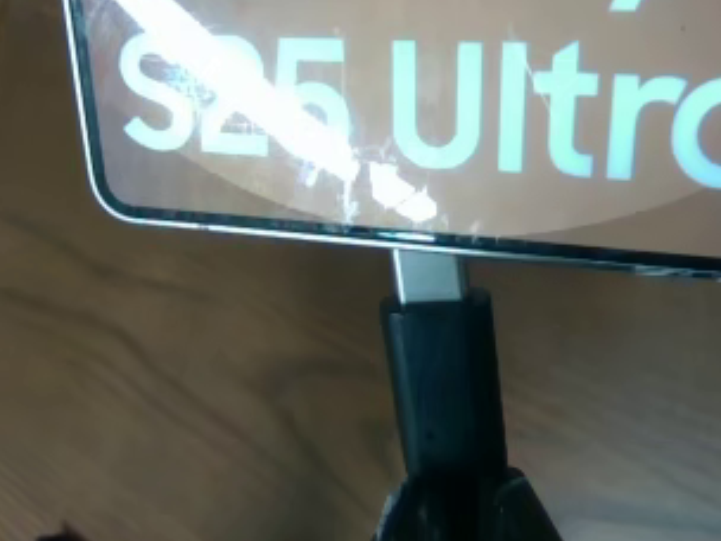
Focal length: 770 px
**Question:** Give the 3D distance separating pixel (x=86, y=473) and pixel (x=60, y=326).
**Answer:** about 4.9 inches

**Question:** Using depth, how far is pixel (x=710, y=231) from pixel (x=266, y=480)?
**Answer:** about 17.5 inches

**Question:** Work out how far pixel (x=228, y=511) is from the camera's viewpoint.
**Answer:** about 19.8 inches

**Question:** Looking at this photo, would you say pixel (x=60, y=326) is nearer to the camera than pixel (x=266, y=480)? Reply YES or NO.
**Answer:** NO

**Question:** Of the two, pixel (x=710, y=231) and pixel (x=48, y=179), which one is farther back?
**Answer:** pixel (x=48, y=179)

**Question:** Where along the depth axis is pixel (x=86, y=473), counting from the camera?
**Answer:** about 23.4 inches

